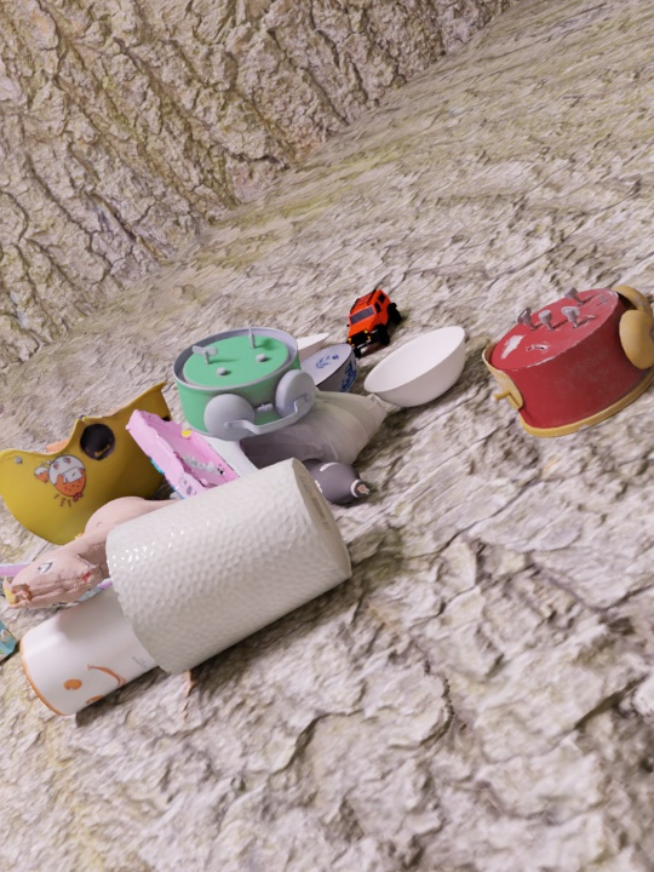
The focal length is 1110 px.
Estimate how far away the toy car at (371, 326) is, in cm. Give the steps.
Endpoints: (346, 342), (399, 312)
Actual size ≈ 7.3 cm
Size in pixels = √((399 - 346)² + (342 - 312)²) = 61 px
Distance from the camera = focal length · actual size / size in pixels = 1110 · 7.3 / 61 = 132.8 cm
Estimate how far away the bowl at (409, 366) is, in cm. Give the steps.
Endpoints: (368, 392), (463, 328)
Actual size ≈ 11.3 cm
Size in pixels = √((463 - 368)² + (392 - 328)²) = 115 px
Distance from the camera = focal length · actual size / size in pixels = 1110 · 11.3 / 115 = 109.1 cm
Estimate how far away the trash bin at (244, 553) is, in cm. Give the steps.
Endpoints: (122, 610), (335, 522)
Actual size ≈ 18.6 cm
Size in pixels = √((335 - 122)² + (610 - 522)²) = 230 px
Distance from the camera = focal length · actual size / size in pixels = 1110 · 18.6 / 230 = 89.8 cm
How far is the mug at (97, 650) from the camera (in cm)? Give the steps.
Endpoints: (30, 685), (131, 626)
Actual size ≈ 10.2 cm
Size in pixels = √((131 - 30)² + (685 - 626)²) = 117 px
Distance from the camera = focal length · actual size / size in pixels = 1110 · 10.2 / 117 = 96.8 cm
